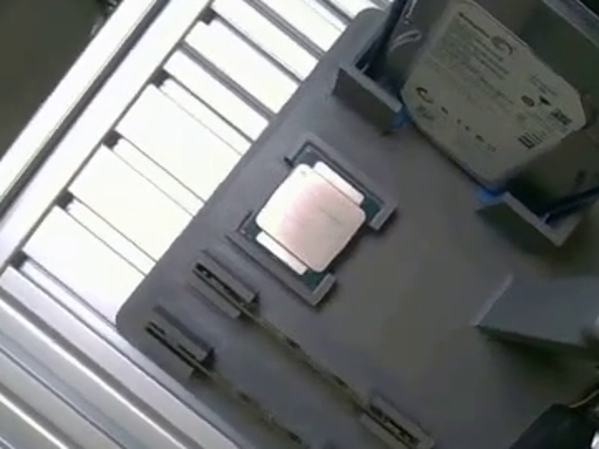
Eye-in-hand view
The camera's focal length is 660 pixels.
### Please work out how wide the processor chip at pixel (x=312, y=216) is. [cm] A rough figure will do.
about 4 cm

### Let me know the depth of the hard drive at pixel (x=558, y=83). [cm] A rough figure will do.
about 21 cm

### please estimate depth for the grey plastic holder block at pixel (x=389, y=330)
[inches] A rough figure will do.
about 13 in

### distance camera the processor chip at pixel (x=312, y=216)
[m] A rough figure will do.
about 0.31 m

